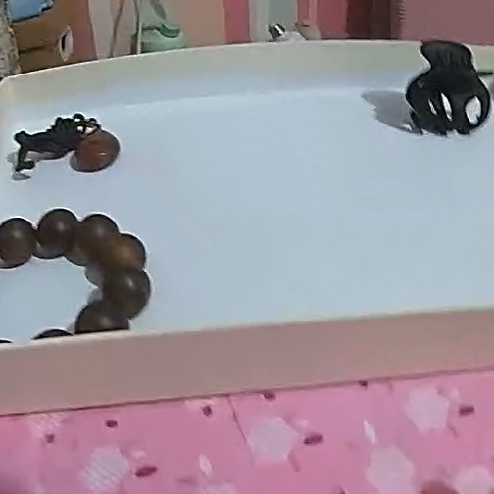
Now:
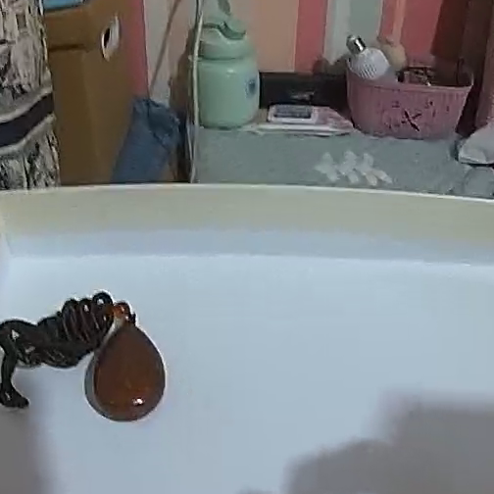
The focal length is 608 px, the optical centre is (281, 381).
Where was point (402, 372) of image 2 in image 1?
[272, 136]
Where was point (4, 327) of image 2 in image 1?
[19, 135]
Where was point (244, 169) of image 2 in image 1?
hidden
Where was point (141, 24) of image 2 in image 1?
[90, 34]
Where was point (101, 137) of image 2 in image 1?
hidden
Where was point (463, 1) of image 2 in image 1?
out of view
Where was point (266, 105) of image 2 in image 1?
hidden
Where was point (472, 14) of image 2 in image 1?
out of view
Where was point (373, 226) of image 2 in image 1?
[251, 70]
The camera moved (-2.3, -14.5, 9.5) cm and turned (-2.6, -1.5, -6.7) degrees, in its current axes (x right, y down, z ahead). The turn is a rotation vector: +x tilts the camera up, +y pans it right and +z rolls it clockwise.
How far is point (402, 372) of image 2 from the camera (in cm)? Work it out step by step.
Match in image 1: (272, 136)
Lens distortion: too large to triangulate
Estimated depth ≈ 21.3 cm
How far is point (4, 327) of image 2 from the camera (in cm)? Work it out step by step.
Match in image 1: (19, 135)
Lens distortion: too large to triangulate
Estimated depth ≈ 19.2 cm
